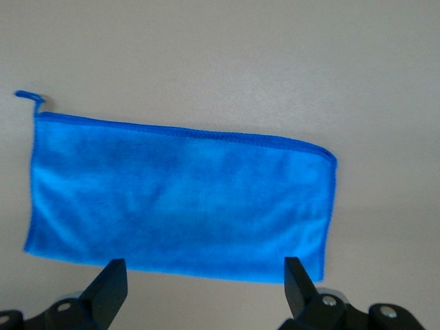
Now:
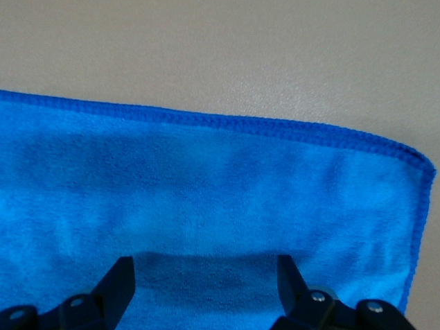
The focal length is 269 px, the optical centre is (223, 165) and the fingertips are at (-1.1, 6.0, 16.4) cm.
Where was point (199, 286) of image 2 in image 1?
[207, 229]
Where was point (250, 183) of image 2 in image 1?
[235, 170]
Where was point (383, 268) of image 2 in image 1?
[311, 217]
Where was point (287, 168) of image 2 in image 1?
[256, 161]
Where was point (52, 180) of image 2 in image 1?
[124, 169]
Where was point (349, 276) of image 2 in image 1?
[292, 222]
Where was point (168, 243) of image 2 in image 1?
[190, 204]
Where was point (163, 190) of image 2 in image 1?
[186, 174]
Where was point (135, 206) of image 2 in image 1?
[171, 183]
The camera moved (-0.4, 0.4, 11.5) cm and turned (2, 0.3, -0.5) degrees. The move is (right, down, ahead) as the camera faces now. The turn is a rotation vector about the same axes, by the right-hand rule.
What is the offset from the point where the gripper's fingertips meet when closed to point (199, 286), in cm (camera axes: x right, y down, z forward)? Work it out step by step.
Same point in image 1: (207, 229)
Lens distortion: small
With the camera's turn undone = (207, 229) rotated by (-2, -0.3, 0.5) degrees = (205, 239)
Parallax in y = 239 − 286 = -47 px
Pixels from centre = 239 − 165 = 74 px
Depth = (focal length × move down − pixels from centre × move ahead) ÷ parallax = (269 × 0.4 − 74 × 11.5) ÷ (-47) = (107.6 − 851) ÷ (-47) = -743.4 ÷ (-47) = 15.8 cm
Right of the camera = (x − centre x) × depth ÷ focal length = (199 − 223) × 15.8 ÷ 269 = -1.4 cm
Down from the camera = (y − centre y) × depth ÷ focal length = (286 − 165) × 15.8 ÷ 269 = 7.1 cm
From the fingertips = (right, down, depth) − fingertips = (-1.4, 7.1, 15.8) − (-1.1, 6.0, 16.4) = (-0.3, 1.1, -0.6) cm
Would closing now pinch that exact spot? maybe
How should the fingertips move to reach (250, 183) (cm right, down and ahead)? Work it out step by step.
Same point in image 1: (235, 170)
Lens distortion: small
With the camera's turn undone = (235, 170) rotated by (-2, -0.3, 0.5) degrees = (234, 179)
Parallax in x = 234 − 250 = -16 px
Pixels from centre = 234 − 223 = 11 px
Depth = (focal length × move right − pixels from centre × move ahead) ÷ parallax = (269 × (-0.4) − 11 × 11.5) ÷ (-16) = (-107.6 − 126.5) ÷ (-16) = -234.1 ÷ (-16) = 14.6 cm
Right of the camera = (x − centre x) × depth ÷ focal length = (250 − 223) × 14.6 ÷ 269 = 1.5 cm
Down from the camera = (y − centre y) × depth ÷ focal length = (183 − 165) × 14.6 ÷ 269 = 1.0 cm
From the fingertips = (right, down, depth) − fingertips = (1.5, 1.0, 14.6) − (-1.1, 6.0, 16.4) = (2.6, -5.0, -1.8) cm
Would closing now pinch that exact spot? no
